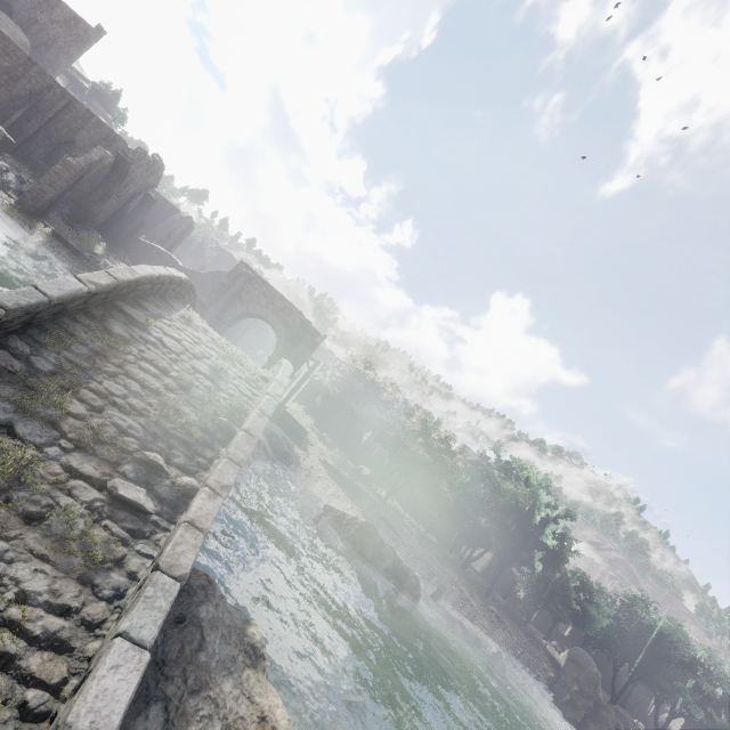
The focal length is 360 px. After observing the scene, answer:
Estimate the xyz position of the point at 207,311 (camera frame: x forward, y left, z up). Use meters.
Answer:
(23.53, 10.18, 3.42)

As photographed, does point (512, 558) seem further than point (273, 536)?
Yes

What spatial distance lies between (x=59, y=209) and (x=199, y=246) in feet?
135

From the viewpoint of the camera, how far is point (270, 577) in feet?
36.4

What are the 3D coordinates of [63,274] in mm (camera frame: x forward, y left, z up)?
(17578, 14529, 4367)

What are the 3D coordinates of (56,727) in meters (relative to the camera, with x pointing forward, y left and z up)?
(2.67, 2.26, -2.65)

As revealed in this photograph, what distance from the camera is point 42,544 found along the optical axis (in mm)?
3799

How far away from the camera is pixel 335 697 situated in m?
8.54

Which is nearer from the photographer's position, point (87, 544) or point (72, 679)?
point (72, 679)

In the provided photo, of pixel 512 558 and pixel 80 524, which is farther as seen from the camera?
pixel 512 558

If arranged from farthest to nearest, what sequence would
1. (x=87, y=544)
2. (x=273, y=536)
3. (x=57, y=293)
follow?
(x=273, y=536), (x=57, y=293), (x=87, y=544)

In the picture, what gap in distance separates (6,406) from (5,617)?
261cm

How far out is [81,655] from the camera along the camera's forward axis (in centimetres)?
333

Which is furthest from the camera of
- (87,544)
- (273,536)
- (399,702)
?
(273,536)

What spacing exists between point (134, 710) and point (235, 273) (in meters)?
23.4

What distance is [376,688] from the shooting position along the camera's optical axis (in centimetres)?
1032

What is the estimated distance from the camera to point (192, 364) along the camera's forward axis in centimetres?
775

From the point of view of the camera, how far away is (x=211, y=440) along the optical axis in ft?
21.6

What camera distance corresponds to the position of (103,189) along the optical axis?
24.9 metres

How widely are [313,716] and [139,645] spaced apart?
20.9 feet

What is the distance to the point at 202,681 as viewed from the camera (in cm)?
400

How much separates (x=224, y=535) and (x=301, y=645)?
381 cm

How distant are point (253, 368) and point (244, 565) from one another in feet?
18.6
